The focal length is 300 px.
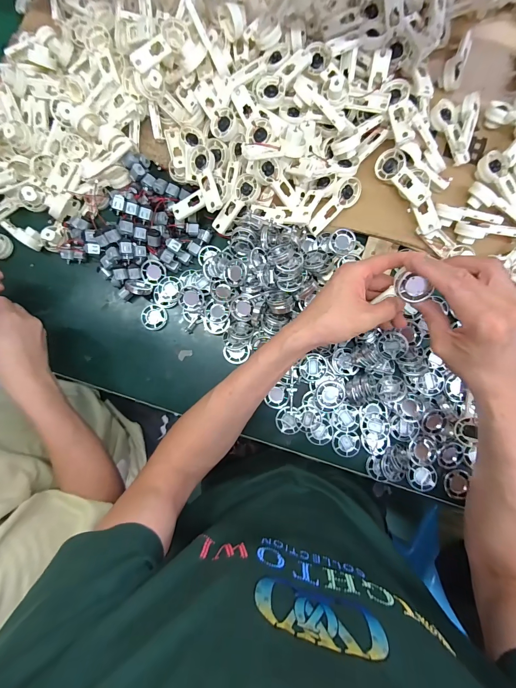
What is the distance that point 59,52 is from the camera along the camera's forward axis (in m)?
0.500

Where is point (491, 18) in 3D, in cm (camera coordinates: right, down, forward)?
(36.5, -51.0, 47.6)

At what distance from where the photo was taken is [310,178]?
410 millimetres

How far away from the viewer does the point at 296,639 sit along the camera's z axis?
213 millimetres

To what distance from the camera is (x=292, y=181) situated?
0.461 meters

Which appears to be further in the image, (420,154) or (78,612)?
(420,154)

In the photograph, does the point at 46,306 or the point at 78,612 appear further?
the point at 46,306

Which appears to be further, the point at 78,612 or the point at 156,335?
the point at 156,335

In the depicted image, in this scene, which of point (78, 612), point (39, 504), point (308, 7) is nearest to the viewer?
point (78, 612)

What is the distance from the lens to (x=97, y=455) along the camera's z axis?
16.35 inches

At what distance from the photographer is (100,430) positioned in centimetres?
55.7

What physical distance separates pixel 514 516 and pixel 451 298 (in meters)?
0.250

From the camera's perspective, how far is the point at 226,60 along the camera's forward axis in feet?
1.417

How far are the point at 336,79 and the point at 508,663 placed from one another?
25.62 inches

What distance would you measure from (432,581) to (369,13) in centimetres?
107.5

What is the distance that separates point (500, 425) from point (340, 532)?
8.90 inches

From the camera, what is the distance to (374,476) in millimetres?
435

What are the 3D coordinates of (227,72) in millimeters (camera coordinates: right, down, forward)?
(-43, -390, 437)

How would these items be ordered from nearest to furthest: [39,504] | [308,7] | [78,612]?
[78,612] < [39,504] < [308,7]

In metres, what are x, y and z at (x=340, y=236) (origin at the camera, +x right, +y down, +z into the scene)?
(0.125, -0.162, 0.459)

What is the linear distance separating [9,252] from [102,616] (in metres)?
0.548

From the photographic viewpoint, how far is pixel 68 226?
19.33 inches

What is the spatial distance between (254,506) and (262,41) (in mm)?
643
